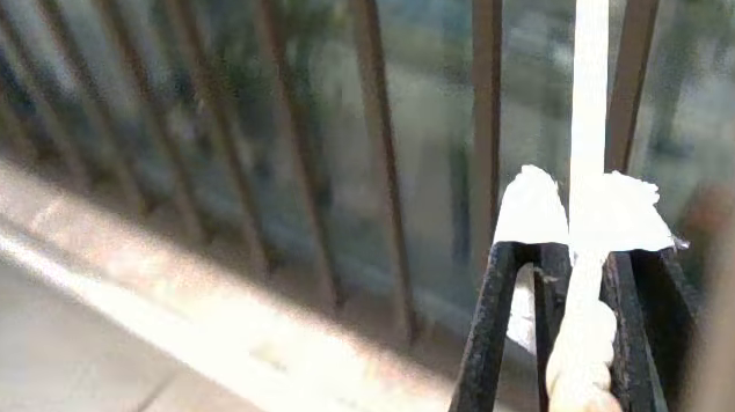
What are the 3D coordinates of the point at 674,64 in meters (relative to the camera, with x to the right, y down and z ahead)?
(0.237, -0.111, 0.560)

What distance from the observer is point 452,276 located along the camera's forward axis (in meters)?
0.971

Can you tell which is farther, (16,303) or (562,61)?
(16,303)

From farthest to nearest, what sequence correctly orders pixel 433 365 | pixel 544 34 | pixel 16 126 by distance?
1. pixel 16 126
2. pixel 433 365
3. pixel 544 34

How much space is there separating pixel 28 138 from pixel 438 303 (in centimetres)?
87.6

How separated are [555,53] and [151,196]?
89.7 cm

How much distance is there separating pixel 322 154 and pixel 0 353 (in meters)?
1.010

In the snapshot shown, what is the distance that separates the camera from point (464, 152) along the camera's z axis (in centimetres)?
79.2

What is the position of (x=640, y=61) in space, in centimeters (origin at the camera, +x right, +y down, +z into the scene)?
(21.3, -11.4, 57.0)

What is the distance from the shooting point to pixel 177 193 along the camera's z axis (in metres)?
1.251

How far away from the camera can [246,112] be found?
3.302ft

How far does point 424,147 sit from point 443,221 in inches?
4.52

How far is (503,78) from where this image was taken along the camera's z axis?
2.238 feet

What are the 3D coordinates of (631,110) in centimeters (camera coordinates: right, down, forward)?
(21.9, -8.0, 60.6)

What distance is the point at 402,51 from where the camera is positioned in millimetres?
742

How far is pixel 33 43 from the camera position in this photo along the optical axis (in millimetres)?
1245

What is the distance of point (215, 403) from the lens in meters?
1.453

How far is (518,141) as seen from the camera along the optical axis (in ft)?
2.391

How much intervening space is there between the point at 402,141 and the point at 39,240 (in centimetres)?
87.6

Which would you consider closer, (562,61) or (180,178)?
(562,61)

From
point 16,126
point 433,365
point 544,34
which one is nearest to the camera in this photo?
point 544,34

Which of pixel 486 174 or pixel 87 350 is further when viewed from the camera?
pixel 87 350

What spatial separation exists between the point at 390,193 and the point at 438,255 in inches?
4.37
